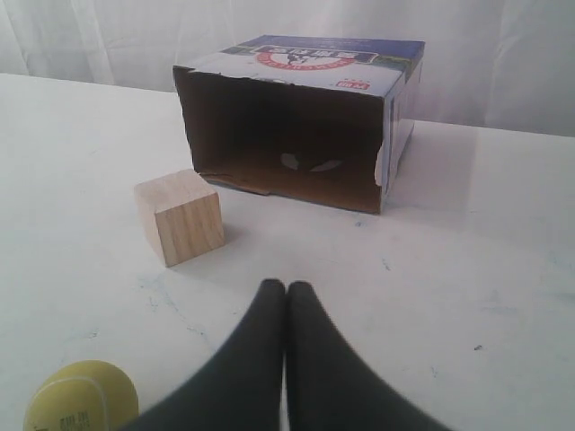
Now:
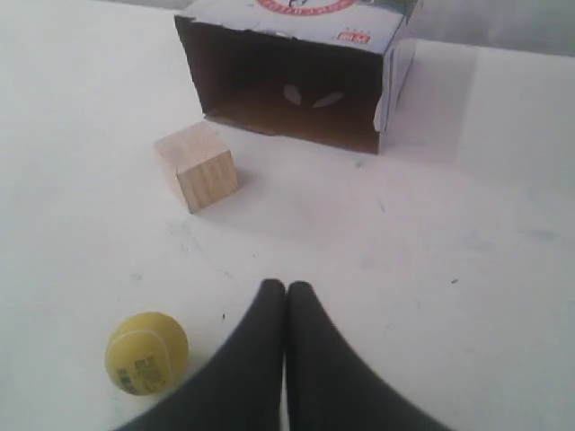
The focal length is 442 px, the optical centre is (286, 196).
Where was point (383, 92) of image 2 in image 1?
[384, 141]
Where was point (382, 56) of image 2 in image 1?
[382, 99]
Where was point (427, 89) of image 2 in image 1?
[428, 159]
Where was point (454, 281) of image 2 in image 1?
[477, 347]
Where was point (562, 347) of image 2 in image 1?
out of view
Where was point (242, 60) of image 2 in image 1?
[239, 126]
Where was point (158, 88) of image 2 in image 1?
[151, 152]
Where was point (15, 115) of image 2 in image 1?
out of view
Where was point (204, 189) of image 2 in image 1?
[184, 236]
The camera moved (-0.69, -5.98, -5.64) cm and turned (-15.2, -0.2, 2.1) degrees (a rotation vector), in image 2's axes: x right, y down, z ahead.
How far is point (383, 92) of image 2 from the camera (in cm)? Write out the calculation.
In image 1: (384, 141)
Lens distortion: small
Corrected for the turn = (384, 141) rotated by (15.2, 0.2, -2.1) degrees = (388, 11)
Parallax in y = 11 - 92 = -81 px
Pixels from centre = 11 - 196 = -185 px
Depth = (focal length × move down - pixels from centre × move ahead) / parallax = (442 × (-5.98) - (-185) × (-5.64)) / (-81) = (-2643.16 - 1043.4) / (-81) = -3686.56 / (-81) = 45.5 cm
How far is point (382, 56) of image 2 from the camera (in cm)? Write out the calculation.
In image 1: (382, 99)
Lens distortion: small
Corrected for the turn = (382, 99) rotated by (15.2, 0.2, -2.1) degrees = (387, -39)
Parallax in y = -39 - 56 = -95 px
Pixels from centre = -39 - 196 = -235 px
Depth = (focal length × move down - pixels from centre × move ahead) / parallax = (442 × (-5.98) - (-235) × (-5.64)) / (-95) = (-2643.16 - 1325.4) / (-95) = -3968.56 / (-95) = 41.8 cm
